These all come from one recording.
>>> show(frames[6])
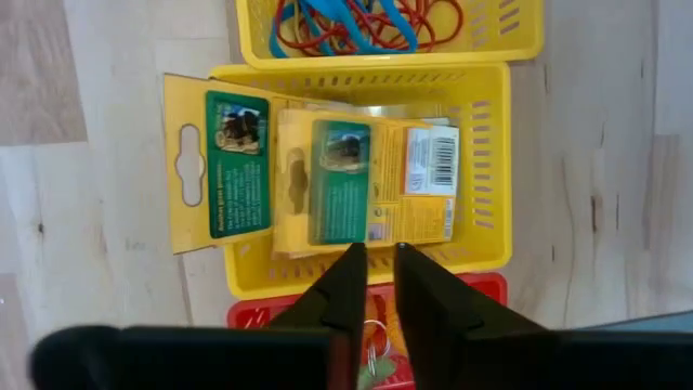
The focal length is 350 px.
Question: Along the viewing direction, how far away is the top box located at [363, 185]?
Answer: Roughly 18.8 cm

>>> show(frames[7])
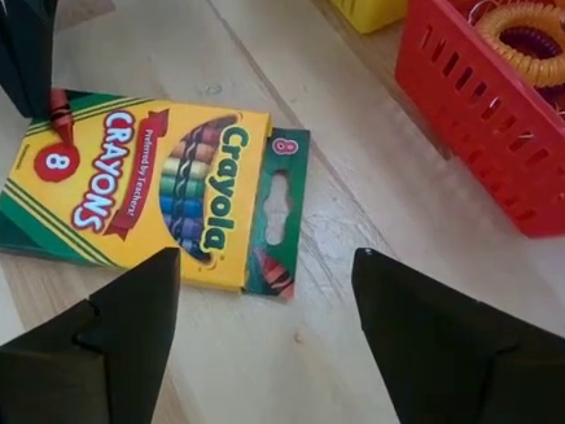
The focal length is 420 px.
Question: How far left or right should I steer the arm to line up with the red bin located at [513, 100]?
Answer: Right by 8.0 cm

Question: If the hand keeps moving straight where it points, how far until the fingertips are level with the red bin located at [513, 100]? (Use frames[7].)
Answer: Roughly 3.7 cm

